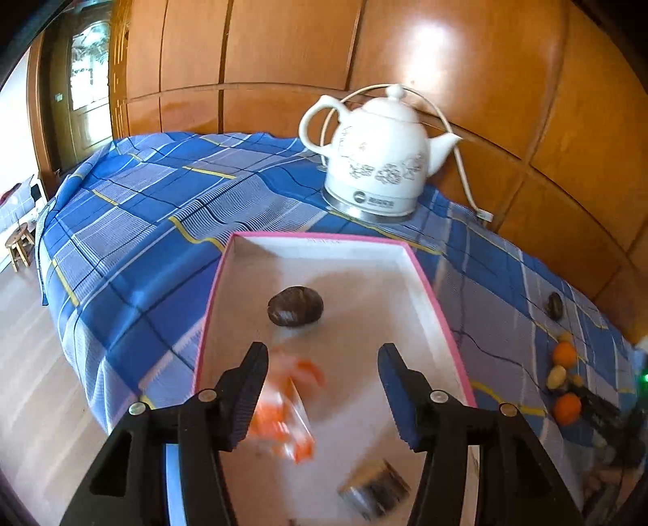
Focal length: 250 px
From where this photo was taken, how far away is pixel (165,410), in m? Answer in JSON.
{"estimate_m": 0.067}
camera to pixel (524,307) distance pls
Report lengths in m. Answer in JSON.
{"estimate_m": 0.275}
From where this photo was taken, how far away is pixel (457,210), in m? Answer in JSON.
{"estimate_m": 0.433}
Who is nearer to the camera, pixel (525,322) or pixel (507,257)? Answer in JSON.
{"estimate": "pixel (525,322)"}
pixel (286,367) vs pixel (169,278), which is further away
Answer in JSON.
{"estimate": "pixel (169,278)"}
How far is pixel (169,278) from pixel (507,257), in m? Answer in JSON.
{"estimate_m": 0.500}
